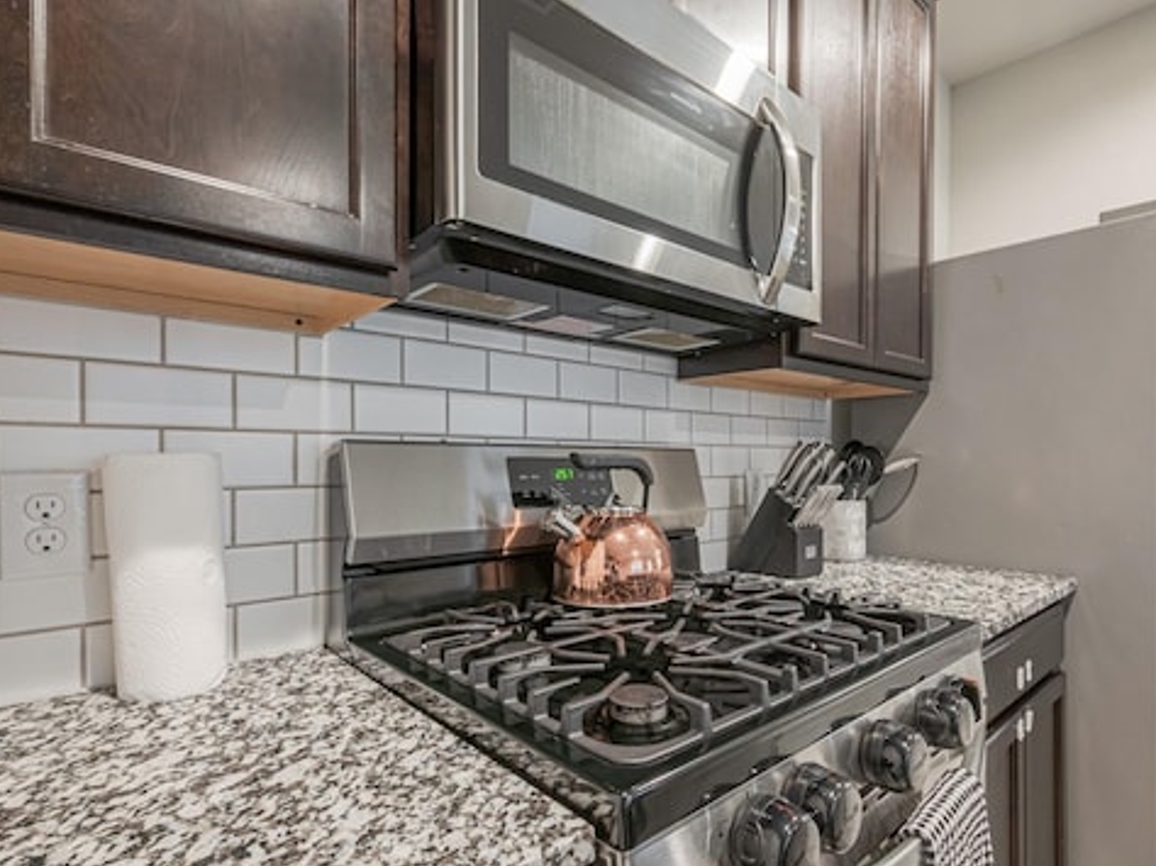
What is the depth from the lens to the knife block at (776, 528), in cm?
159.7
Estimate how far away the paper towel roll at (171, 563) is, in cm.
80.5
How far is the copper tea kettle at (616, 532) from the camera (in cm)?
113.4
